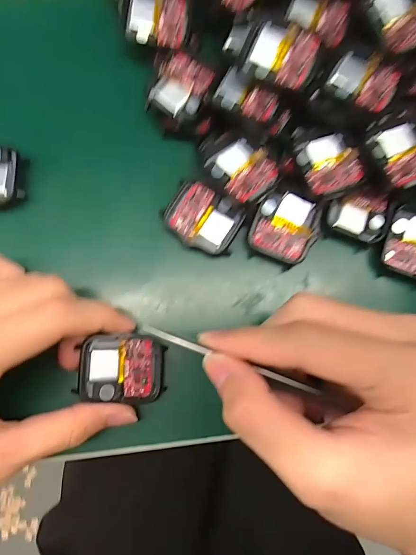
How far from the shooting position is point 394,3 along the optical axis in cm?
19.3

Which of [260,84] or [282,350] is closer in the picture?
[282,350]

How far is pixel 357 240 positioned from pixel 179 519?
12.36 inches

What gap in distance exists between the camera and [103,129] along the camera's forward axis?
0.23m

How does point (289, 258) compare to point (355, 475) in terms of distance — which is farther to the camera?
point (289, 258)

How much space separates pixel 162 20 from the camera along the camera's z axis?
21.7 cm

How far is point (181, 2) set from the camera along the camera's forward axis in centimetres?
21.7

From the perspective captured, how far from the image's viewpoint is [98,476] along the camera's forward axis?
34.4 cm

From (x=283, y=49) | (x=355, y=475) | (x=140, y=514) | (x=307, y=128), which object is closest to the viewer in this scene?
(x=355, y=475)

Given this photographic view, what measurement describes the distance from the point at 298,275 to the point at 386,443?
10.4cm

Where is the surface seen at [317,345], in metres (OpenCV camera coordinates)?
(0.043, 0.027, 0.137)

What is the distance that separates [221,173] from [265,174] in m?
0.03

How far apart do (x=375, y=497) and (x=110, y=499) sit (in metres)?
0.29

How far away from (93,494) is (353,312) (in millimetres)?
319

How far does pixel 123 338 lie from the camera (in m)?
0.19

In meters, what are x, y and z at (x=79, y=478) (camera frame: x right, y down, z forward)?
(-0.124, 0.195, 0.337)

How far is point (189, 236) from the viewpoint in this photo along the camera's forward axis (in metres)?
0.21

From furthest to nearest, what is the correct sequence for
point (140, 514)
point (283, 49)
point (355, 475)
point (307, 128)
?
point (140, 514)
point (307, 128)
point (283, 49)
point (355, 475)

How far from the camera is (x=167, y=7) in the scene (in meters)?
0.22

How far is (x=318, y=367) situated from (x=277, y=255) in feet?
0.29

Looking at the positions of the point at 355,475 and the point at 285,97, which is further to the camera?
the point at 285,97

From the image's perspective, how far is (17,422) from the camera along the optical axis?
0.545 ft

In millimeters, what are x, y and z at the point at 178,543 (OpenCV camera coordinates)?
(-28, 252, 330)
